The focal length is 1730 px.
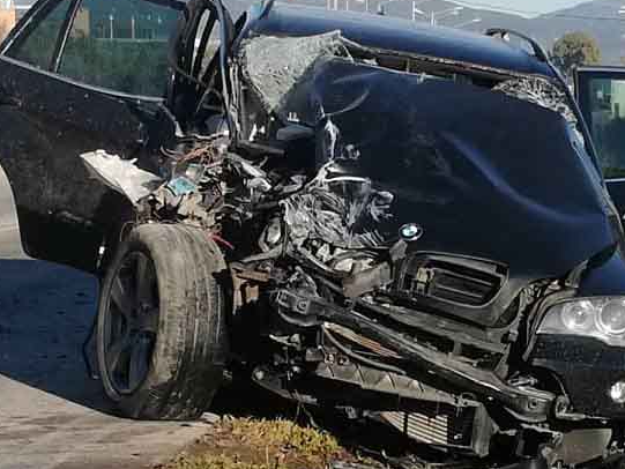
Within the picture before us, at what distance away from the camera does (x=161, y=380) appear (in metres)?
7.43

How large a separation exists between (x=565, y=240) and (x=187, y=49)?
279 centimetres

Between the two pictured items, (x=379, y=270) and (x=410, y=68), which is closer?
(x=379, y=270)

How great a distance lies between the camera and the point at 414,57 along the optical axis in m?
8.30

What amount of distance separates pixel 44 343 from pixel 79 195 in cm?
185

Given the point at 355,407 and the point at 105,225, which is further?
the point at 105,225

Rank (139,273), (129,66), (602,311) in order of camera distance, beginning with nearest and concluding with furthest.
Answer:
(602,311)
(139,273)
(129,66)

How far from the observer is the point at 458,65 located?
827 cm

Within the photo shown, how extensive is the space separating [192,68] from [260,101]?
0.81 m

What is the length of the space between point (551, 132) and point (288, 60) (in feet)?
4.37

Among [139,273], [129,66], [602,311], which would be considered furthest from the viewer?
[129,66]

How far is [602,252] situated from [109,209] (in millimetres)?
2967

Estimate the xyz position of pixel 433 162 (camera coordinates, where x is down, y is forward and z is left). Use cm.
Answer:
(-31, 730, -51)

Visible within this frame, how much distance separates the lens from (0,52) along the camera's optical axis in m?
9.86

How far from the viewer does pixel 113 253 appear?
27.4ft

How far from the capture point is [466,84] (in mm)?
7998

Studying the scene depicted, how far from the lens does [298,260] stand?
22.3 feet

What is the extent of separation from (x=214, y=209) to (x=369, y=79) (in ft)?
3.16

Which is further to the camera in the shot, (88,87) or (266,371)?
(88,87)

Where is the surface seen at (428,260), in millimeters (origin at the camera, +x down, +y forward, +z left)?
(99, 6582, -440)

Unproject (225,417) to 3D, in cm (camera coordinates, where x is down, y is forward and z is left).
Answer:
(88, 830, 41)

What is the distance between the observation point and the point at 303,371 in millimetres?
6672

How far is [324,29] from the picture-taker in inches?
334
